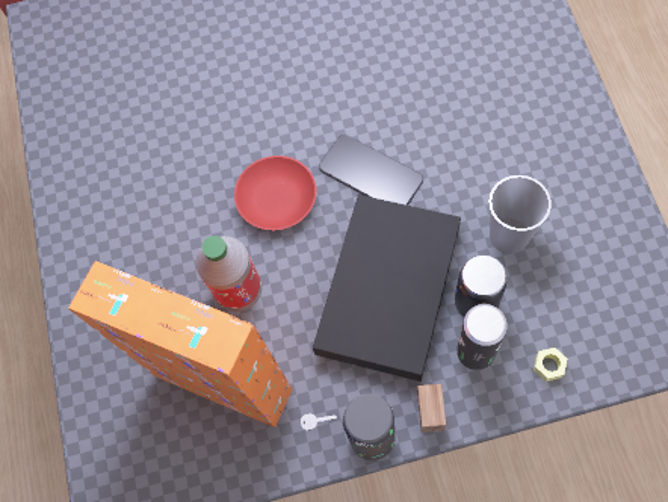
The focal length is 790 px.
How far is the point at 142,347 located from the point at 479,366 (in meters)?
0.447

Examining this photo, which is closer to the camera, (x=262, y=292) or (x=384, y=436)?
(x=384, y=436)

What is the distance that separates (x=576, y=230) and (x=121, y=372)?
0.680 metres

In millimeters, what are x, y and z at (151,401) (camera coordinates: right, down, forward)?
(-251, 207, 1086)

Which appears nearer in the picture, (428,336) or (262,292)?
(428,336)

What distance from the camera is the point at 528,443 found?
1914mm

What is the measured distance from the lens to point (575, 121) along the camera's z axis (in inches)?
47.18

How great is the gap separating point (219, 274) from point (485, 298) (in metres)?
0.343

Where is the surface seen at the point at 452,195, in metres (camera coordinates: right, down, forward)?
(0.177, -0.082, 1.167)

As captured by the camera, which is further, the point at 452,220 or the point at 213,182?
the point at 213,182

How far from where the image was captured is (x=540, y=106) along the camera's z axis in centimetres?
121.3

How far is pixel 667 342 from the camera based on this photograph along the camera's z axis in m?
1.058

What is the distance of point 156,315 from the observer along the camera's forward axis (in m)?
0.806

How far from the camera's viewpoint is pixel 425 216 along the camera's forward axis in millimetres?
1115

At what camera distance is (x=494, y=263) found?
100.8cm

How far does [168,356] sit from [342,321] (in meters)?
0.299

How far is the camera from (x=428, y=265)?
42.79 inches
